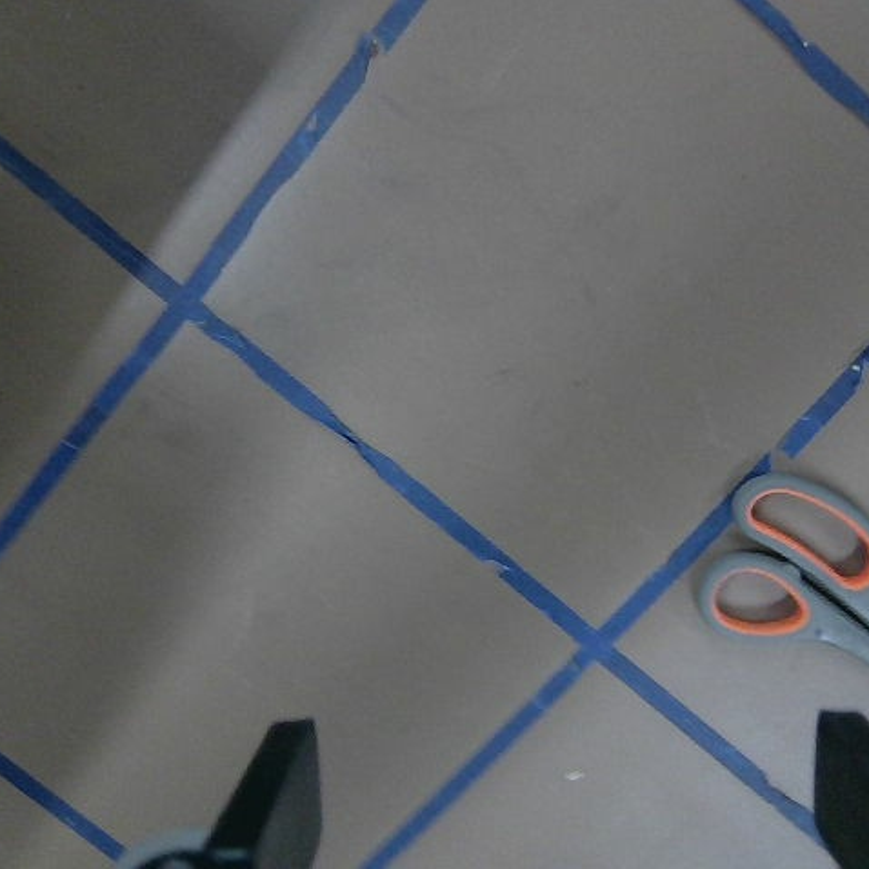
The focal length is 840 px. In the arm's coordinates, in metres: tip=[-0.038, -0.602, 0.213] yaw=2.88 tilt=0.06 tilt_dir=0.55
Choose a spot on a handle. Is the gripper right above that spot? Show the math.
Handle: at (860, 577)
Going straight down, the gripper lands at: (547, 499)
Offset right in the image: about 0.136 m
Offset up in the image: about -0.035 m
Image right, in the arm's axes = (cos(yaw), sin(yaw)) = (cos(2.88), sin(2.88)) = (-0.966, 0.259)
Image up, in the arm's axes = (-sin(yaw), cos(yaw)) = (-0.259, -0.966)
Move = offset right * image right + offset up * image up = 0.136 * (-0.966, 0.259) + (-0.035) * (-0.259, -0.966) = (-0.122, 0.069) m
Target = tip + move = (-0.038, -0.602) + (-0.122, 0.069) = (-0.160, -0.533) m
Distance to move = sqrt((-0.122)^2 + 0.069^2) = 0.140 m
Lined up (within 0.02 m)? 0.140 >= 0.02, so no
